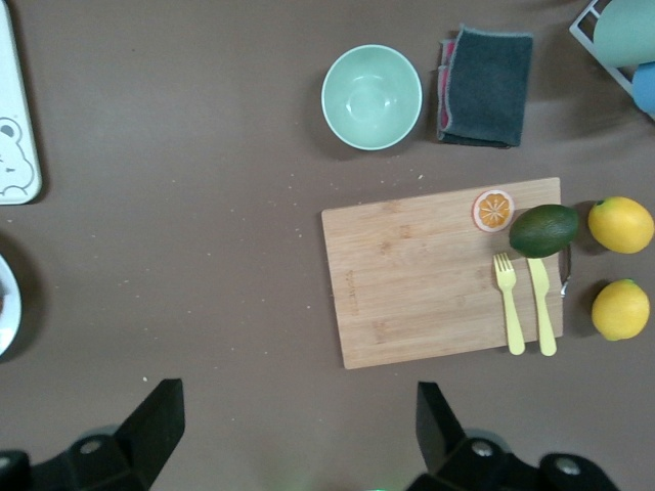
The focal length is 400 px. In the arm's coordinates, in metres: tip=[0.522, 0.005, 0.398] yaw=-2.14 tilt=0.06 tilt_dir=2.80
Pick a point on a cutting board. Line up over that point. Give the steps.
Cutting board: at (417, 294)
Going straight down, the gripper lands at: (315, 239)
Error right in the image ≈ 0.143 m
Error up in the image ≈ -0.079 m
Image right, in the arm's axes = (cos(yaw), sin(yaw)) = (cos(-2.14), sin(-2.14)) = (-0.539, -0.842)
Image up, in the arm's axes = (-sin(yaw), cos(yaw)) = (0.842, -0.539)
Move = error right × image right + error up × image up = 0.143 × (-0.539, -0.842) + (-0.079) × (0.842, -0.539) = (-0.144, -0.078) m
New position = tip + move = (0.522, 0.005) + (-0.144, -0.078) = (0.378, -0.073) m
Length of the move = √((-0.144)² + (-0.078)²) = 0.164 m
Lined up already (within 0.02 m)? 0.164 ≥ 0.02, so no
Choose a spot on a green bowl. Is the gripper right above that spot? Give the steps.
Green bowl: at (372, 97)
Going straight down, the gripper lands at: (315, 239)
Error right in the image ≈ 0.076 m
Error up in the image ≈ 0.186 m
Image right, in the arm's axes = (cos(yaw), sin(yaw)) = (cos(-2.14), sin(-2.14)) = (-0.539, -0.842)
Image up, in the arm's axes = (-sin(yaw), cos(yaw)) = (0.842, -0.539)
Move = error right × image right + error up × image up = 0.076 × (-0.539, -0.842) + 0.186 × (0.842, -0.539) = (0.116, -0.164) m
New position = tip + move = (0.522, 0.005) + (0.116, -0.164) = (0.638, -0.159) m
Length of the move = √(0.116² + (-0.164)²) = 0.201 m
Lined up (within 0.02 m)? 0.201 ≥ 0.02, so no
